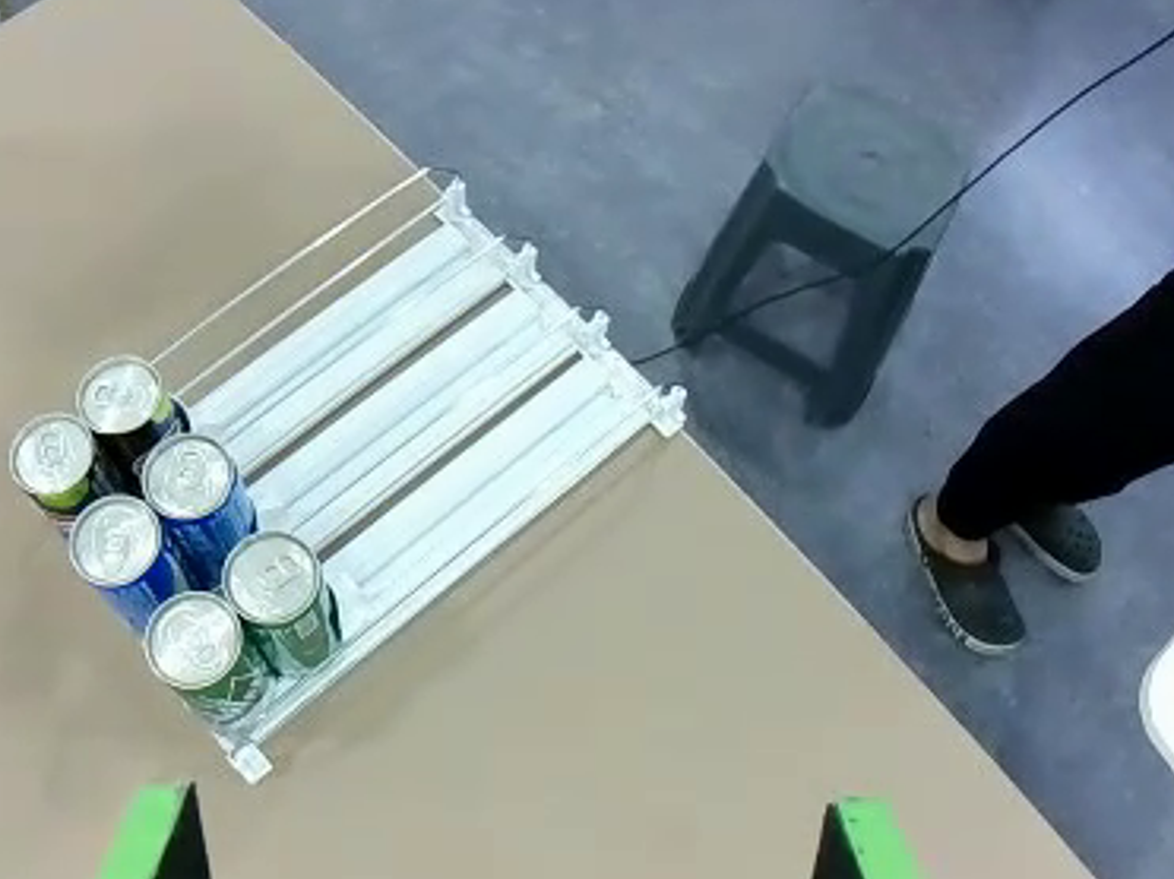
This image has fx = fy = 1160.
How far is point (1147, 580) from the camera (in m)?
1.71
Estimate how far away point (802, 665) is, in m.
0.73
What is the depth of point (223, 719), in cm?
65.7
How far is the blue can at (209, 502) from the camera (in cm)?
62.6
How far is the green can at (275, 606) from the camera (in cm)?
60.0
